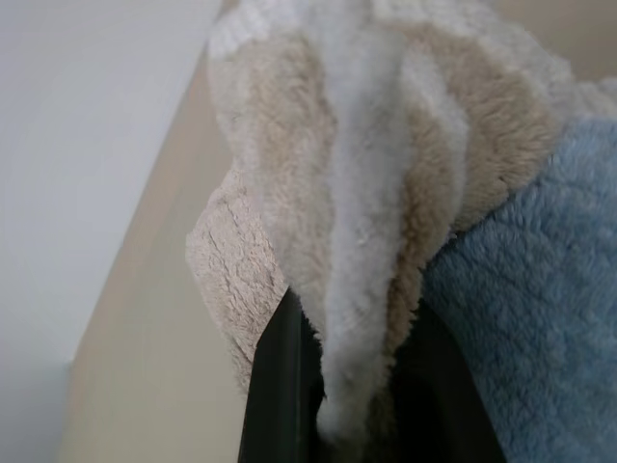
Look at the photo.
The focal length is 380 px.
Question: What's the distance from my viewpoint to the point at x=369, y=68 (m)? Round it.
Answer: About 0.06 m from the camera.

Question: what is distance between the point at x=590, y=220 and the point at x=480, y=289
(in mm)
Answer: I'd say 23 mm.

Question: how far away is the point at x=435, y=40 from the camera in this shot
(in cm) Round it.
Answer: It's 7 cm away.

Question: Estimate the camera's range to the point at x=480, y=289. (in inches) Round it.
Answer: Maybe 3 in.

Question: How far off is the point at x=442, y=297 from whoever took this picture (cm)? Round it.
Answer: It's roughly 8 cm from the lens.

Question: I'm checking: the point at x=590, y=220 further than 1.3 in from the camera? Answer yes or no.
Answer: yes

